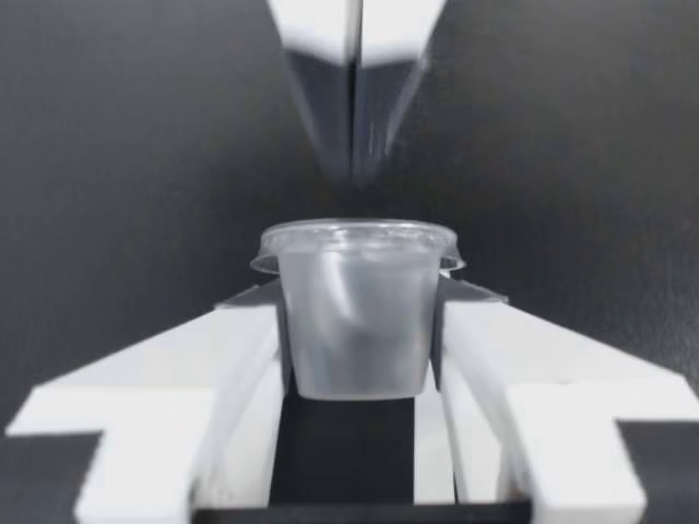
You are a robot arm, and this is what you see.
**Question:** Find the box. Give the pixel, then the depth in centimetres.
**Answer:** The camera can't see the box from here.

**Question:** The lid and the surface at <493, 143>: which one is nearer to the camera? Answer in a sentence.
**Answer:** The lid is the nearer one.

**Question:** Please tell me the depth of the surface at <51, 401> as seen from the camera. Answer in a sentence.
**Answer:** The depth is 6.6 cm.

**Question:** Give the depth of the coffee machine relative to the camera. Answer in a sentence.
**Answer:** I'd need a view that shows the coffee machine, and this one doesn't.

